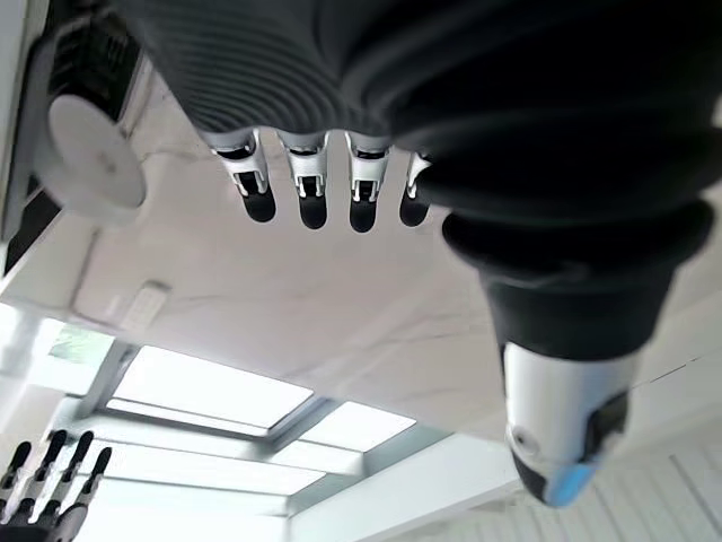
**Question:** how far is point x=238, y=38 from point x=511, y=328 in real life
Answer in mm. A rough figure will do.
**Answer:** Approximately 76 millimeters.

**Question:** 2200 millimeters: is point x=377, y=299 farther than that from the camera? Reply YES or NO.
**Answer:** NO

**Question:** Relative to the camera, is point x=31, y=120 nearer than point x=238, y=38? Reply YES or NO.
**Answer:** NO

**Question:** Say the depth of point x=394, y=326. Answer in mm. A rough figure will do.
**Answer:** Around 1047 millimeters.

